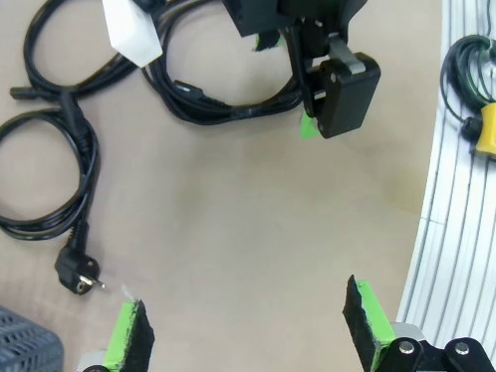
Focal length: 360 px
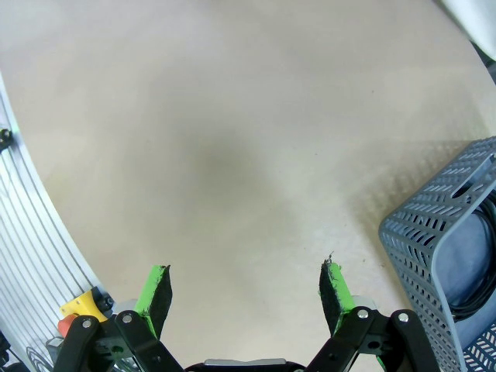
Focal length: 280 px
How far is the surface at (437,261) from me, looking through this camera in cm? 28.2
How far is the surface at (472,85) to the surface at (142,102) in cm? 42.0
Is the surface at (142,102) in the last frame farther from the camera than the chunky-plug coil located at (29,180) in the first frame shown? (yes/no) No
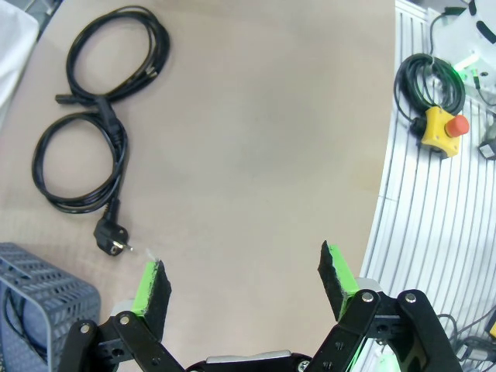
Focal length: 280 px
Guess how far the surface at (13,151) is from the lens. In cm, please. 33.4
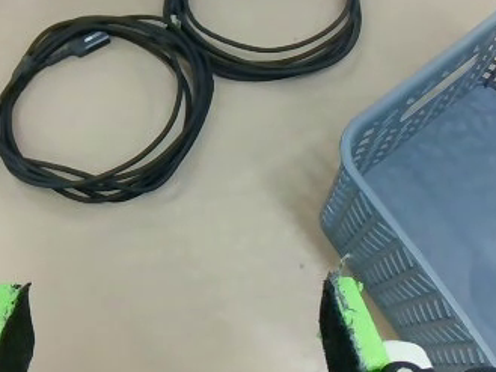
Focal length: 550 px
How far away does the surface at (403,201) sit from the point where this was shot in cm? 40.1
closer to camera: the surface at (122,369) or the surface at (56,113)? surface at (122,369)
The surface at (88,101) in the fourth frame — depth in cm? 41.5
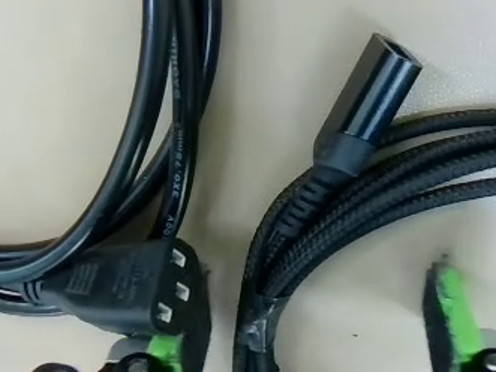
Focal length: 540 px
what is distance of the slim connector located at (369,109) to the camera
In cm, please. 11.6
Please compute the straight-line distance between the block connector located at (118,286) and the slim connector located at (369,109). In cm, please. 7.4
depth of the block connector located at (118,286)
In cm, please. 13.1
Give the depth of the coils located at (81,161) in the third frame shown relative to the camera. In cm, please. 33.2
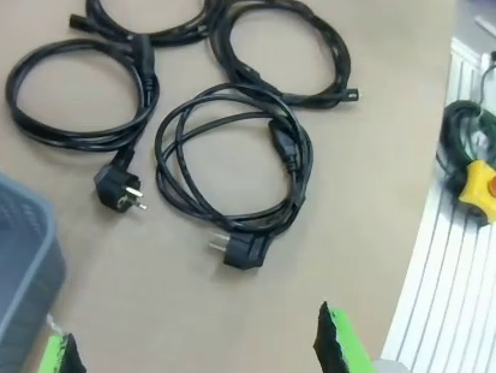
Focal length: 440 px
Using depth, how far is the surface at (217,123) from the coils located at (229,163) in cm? 4.5
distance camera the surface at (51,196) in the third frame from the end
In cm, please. 39.0
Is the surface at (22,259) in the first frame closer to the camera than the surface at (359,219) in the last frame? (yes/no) Yes
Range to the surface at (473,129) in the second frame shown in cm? 27.3
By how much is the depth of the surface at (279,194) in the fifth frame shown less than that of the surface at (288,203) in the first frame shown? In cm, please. 18.5
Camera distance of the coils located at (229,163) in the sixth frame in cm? 43.9
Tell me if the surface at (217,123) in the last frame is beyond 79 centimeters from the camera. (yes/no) No
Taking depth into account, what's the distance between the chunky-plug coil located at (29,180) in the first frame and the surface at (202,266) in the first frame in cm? 20.9
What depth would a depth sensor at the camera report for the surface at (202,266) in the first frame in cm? 32.0
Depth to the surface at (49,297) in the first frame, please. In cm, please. 31.6
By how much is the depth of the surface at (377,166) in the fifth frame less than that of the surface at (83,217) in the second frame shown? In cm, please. 16.9
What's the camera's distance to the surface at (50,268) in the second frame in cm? 46.3
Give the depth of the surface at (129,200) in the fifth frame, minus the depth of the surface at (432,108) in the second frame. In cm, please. -13.1
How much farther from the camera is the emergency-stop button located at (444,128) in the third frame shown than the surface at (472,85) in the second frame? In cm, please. 16.2
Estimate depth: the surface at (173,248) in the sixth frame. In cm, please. 39.3
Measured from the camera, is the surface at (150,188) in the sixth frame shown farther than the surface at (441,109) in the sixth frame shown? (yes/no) No
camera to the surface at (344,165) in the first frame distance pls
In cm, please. 33.5
